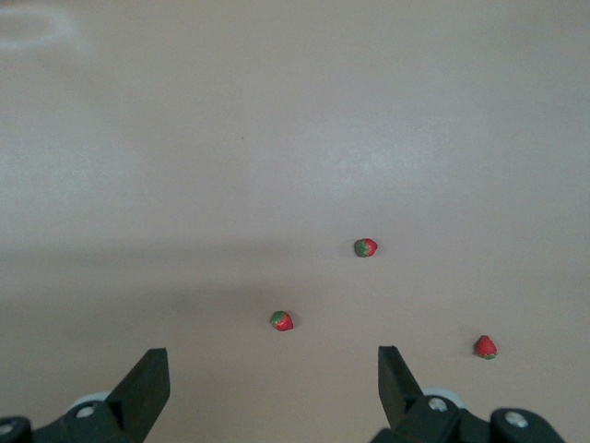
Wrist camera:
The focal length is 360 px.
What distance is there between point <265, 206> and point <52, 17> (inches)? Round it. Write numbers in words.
nineteen inches
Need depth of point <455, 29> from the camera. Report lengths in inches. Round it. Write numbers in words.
twenty-three inches
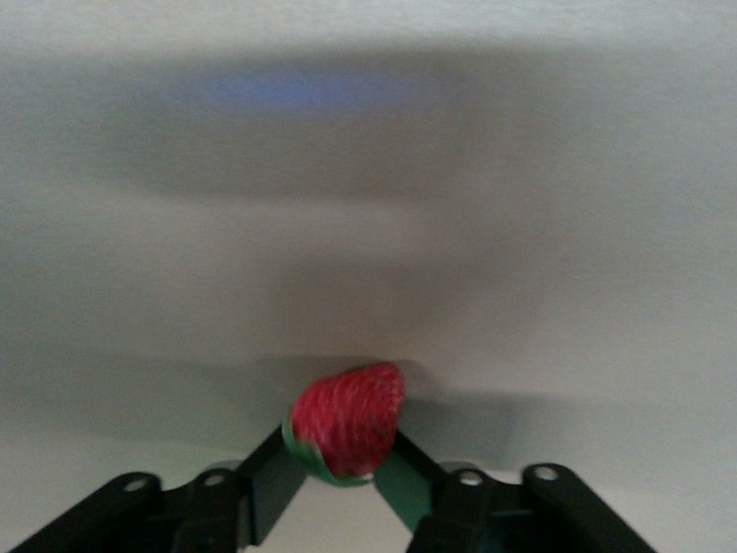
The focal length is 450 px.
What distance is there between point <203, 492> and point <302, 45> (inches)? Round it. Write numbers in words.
four inches
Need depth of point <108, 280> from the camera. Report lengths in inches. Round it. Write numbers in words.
five inches
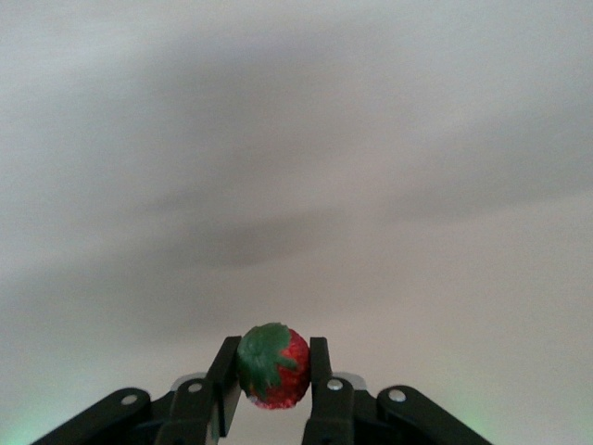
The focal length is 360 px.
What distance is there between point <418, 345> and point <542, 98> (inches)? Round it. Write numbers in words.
nine inches
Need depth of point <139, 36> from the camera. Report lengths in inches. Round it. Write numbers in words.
eight inches
